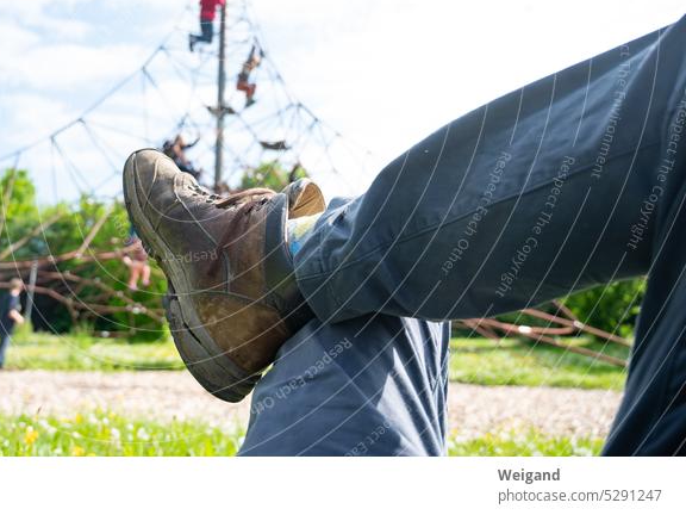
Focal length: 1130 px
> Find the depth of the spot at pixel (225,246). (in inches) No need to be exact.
About 49 in.
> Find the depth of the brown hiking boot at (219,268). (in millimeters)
Roughly 1246 mm.
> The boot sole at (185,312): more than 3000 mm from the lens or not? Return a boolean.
False
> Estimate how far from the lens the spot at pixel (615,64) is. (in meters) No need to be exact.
1.00 m, roughly.
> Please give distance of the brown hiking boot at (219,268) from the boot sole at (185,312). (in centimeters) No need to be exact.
Looks like 7 cm.
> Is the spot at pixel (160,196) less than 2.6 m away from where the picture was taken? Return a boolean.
True
